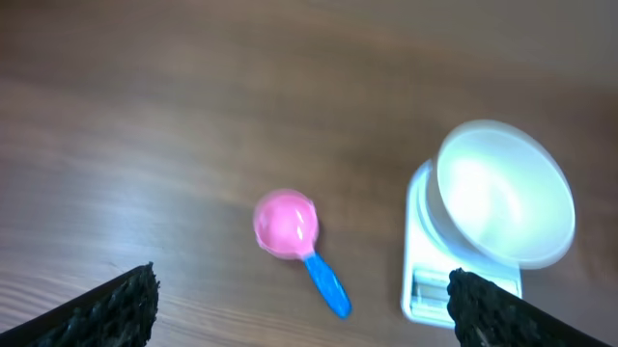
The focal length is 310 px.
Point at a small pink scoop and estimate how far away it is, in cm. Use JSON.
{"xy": [284, 216], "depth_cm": 39.2}
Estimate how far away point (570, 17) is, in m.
0.667
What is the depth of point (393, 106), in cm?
50.0
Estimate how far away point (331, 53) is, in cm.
52.4
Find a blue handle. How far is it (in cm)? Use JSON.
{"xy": [329, 285], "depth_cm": 35.5}
